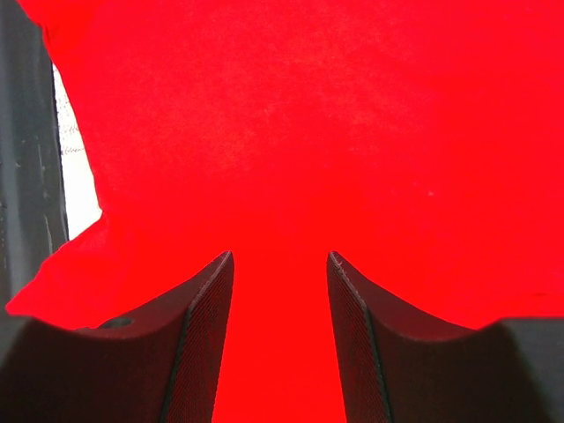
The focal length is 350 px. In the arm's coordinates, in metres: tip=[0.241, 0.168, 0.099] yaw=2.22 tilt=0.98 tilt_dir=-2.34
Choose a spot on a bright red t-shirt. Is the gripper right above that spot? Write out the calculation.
Bright red t-shirt: at (278, 132)
Where the gripper would land: (307, 255)
Error right in the picture ~ -0.020 m
Error up in the picture ~ 0.085 m
Picture right, in the arm's axes = (cos(yaw), sin(yaw)) = (cos(2.22), sin(2.22)) = (-0.605, 0.797)
Picture up, in the arm's axes = (-sin(yaw), cos(yaw)) = (-0.797, -0.605)
Move = error right * picture right + error up * picture up = -0.020 * (-0.605, 0.797) + 0.085 * (-0.797, -0.605) = (-0.056, -0.067) m
Goal = tip + move = (0.241, 0.168) + (-0.056, -0.067) = (0.185, 0.101) m
Distance to move = sqrt((-0.056)**2 + (-0.067)**2) = 0.087 m
Lined up (within 0.02 m)? 0.087 >= 0.02, so no
